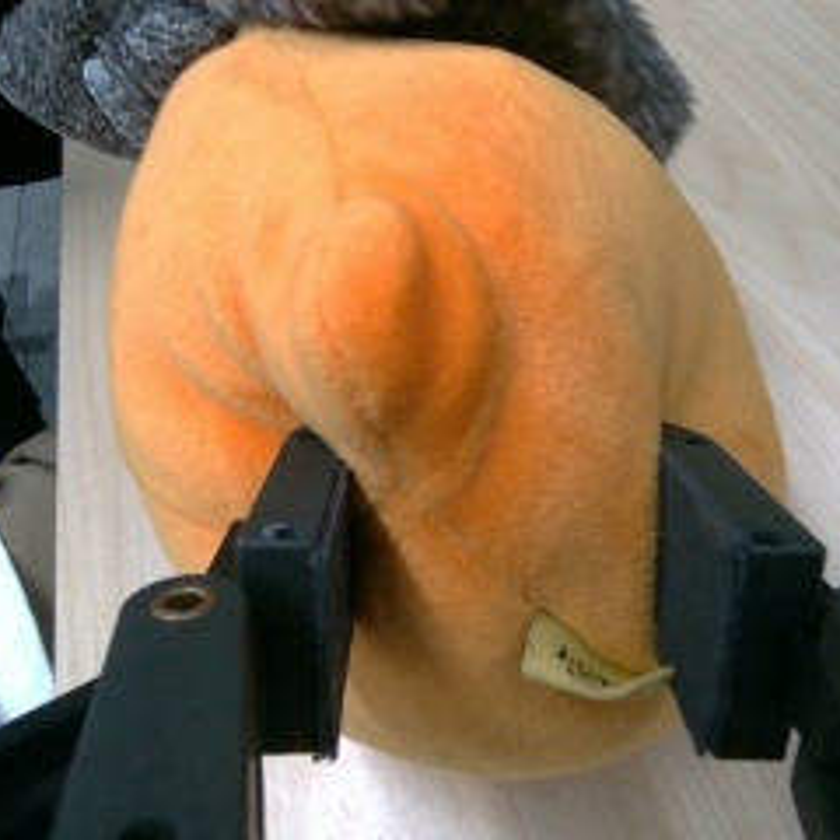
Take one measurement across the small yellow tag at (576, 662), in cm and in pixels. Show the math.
Real size ~ 1.5 cm
Endpoints: (526, 642), (643, 690)
Apparent size = sqrt((643 - 526)**2 + (690 - 642)**2) = 126 px
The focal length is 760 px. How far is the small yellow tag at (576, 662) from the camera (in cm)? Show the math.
Distance from the camera = focal length * real size / apparent size = 760 * 1.5 / 126 = 9.0 cm
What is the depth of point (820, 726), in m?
0.068
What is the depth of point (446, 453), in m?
0.085
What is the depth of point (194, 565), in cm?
11.5
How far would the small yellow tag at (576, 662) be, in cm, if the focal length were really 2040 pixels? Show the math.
Distance from the camera = focal length * real size / apparent size = 2040 * 1.5 / 126 = 24.3 cm
